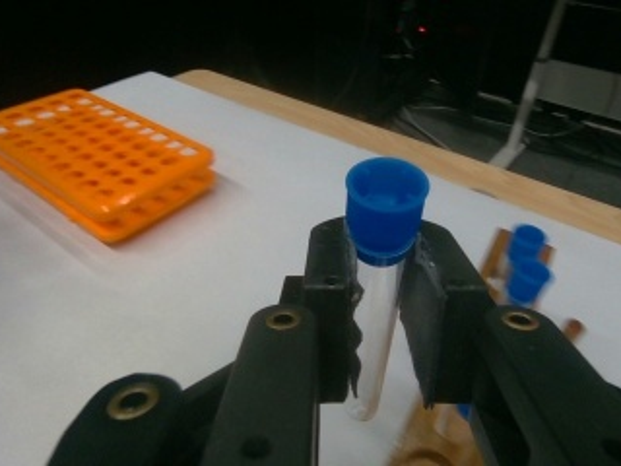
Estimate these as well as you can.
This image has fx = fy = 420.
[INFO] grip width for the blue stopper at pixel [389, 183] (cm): 1.5
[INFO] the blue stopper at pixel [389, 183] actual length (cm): 2.2
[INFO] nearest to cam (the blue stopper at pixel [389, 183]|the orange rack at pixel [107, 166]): blue stopper
